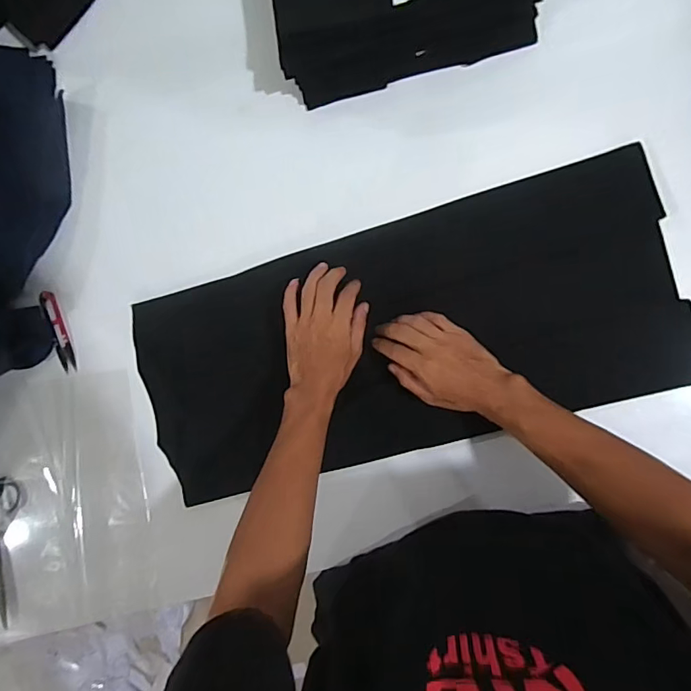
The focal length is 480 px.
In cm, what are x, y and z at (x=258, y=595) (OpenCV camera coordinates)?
(-7.7, 22.2, 42.6)

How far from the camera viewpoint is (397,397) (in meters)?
0.666

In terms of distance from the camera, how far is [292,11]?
0.565 meters

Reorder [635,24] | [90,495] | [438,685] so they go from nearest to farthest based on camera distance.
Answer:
[438,685] < [635,24] < [90,495]

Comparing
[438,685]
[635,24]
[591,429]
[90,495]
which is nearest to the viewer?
[438,685]

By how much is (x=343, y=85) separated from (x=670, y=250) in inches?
17.57

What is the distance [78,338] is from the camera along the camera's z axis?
0.694m

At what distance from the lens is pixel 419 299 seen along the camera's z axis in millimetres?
661

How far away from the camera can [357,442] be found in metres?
0.668

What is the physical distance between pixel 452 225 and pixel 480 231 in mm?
37

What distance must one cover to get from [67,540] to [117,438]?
16.8 cm

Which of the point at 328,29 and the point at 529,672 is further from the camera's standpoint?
the point at 328,29

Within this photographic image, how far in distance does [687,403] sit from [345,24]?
0.619 m

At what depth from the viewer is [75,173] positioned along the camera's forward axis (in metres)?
0.682

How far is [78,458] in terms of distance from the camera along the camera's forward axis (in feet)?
2.289

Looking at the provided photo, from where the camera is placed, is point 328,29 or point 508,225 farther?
point 508,225

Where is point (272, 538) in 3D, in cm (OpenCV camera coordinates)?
(-6.8, 18.1, 45.2)

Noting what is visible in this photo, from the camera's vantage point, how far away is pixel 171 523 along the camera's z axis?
0.673 m

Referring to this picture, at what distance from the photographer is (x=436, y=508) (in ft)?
2.057

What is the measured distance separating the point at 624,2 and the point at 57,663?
2.181 metres

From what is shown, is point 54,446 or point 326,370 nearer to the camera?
point 326,370

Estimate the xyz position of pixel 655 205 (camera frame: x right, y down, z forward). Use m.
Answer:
(0.365, -0.165, 0.567)

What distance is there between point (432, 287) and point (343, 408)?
20.7 centimetres
